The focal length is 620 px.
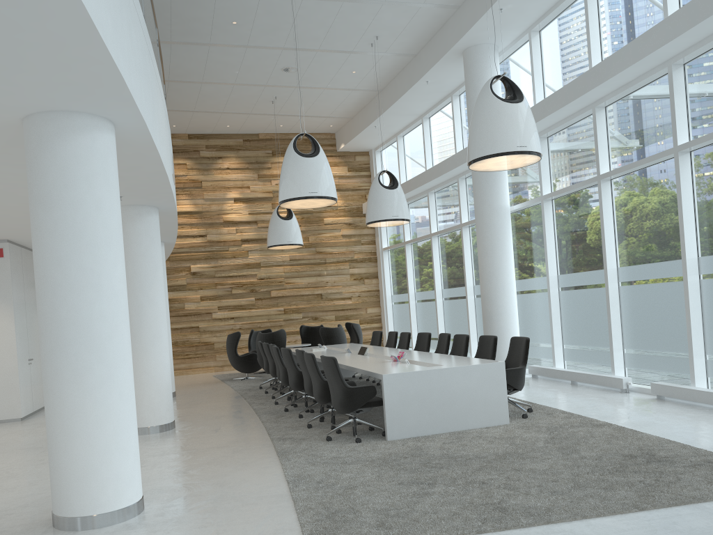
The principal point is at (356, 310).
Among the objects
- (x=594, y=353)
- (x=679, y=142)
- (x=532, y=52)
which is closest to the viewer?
(x=679, y=142)

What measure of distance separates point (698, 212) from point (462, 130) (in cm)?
702

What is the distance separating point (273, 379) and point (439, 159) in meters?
6.74

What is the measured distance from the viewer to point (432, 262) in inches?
620

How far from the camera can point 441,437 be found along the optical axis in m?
6.75

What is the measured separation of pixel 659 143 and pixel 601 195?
1.17 m

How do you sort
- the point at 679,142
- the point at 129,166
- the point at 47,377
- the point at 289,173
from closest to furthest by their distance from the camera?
the point at 47,377
the point at 129,166
the point at 679,142
the point at 289,173

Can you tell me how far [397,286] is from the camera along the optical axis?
17838mm

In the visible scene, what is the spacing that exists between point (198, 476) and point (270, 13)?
8.29 m

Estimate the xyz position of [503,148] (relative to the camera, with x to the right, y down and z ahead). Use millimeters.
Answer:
(1669, -1838, 6999)

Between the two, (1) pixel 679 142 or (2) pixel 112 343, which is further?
(1) pixel 679 142

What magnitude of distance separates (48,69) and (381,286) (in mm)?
14769

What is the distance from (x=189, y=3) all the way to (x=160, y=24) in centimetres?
94

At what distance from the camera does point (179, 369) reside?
17.1 metres

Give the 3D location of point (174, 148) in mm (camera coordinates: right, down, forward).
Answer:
(-5049, -4479, 17124)

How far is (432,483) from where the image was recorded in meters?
5.03

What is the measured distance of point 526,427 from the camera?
691 centimetres

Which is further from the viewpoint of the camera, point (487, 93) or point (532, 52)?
point (532, 52)

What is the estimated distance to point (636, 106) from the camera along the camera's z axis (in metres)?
8.59

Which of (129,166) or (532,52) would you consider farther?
(532,52)

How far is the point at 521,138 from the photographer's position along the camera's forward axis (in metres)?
7.01

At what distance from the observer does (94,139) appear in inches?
184

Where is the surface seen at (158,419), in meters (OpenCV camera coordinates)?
(-2.69, 1.48, 8.39)
